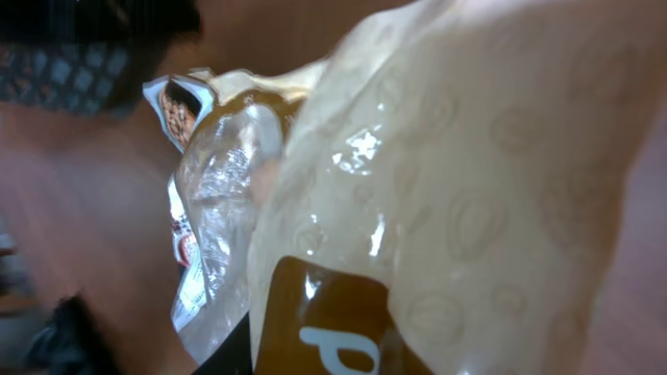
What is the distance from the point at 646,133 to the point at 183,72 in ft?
1.464

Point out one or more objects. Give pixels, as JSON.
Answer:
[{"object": "bag", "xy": [448, 188]}]

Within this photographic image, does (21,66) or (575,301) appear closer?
(575,301)

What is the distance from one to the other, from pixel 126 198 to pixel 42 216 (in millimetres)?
201

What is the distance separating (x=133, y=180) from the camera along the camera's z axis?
1.408 feet

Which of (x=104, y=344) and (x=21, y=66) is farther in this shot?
(x=104, y=344)

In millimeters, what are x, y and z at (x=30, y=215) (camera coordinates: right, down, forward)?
(-473, 46, 528)

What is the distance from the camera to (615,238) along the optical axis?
212 mm

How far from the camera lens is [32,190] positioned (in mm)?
536

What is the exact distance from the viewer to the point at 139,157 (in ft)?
1.416

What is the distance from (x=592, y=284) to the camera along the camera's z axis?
0.700 feet

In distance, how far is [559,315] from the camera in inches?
8.41

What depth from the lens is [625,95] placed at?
0.218m

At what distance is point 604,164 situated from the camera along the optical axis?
0.218m

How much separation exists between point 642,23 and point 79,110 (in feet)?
1.752

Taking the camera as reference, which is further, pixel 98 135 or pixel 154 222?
pixel 98 135

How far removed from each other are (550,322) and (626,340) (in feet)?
0.133

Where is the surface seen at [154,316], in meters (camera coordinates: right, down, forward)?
(-0.198, 0.147, 0.379)
